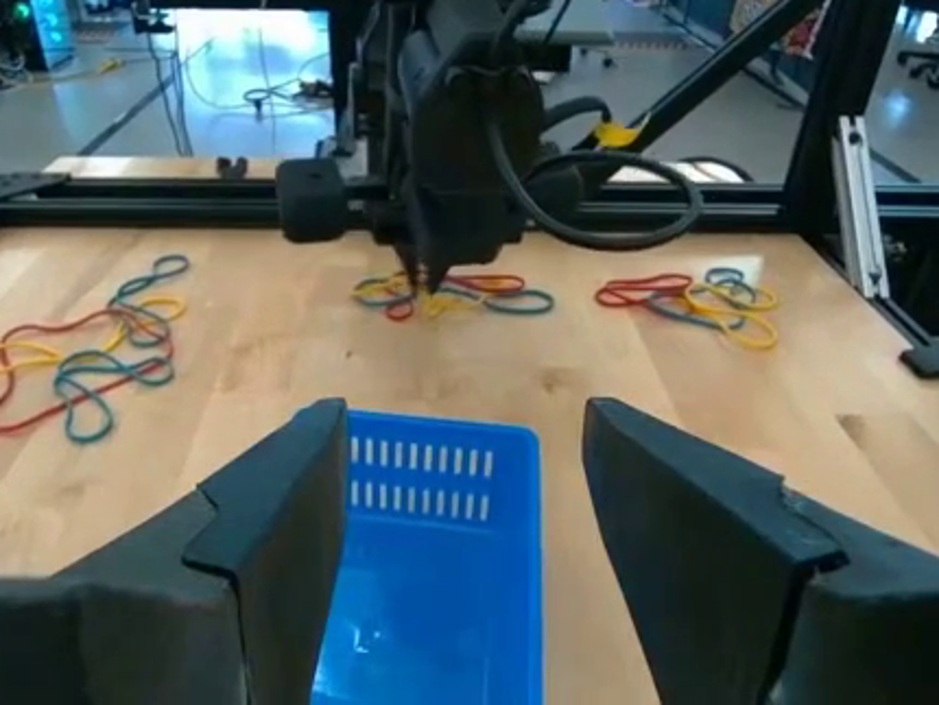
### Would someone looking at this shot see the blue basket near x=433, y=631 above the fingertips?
no

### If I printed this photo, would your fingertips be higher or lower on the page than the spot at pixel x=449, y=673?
higher

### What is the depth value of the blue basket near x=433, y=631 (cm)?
approx. 29.7 cm

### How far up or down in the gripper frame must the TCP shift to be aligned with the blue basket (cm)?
17.0 cm down

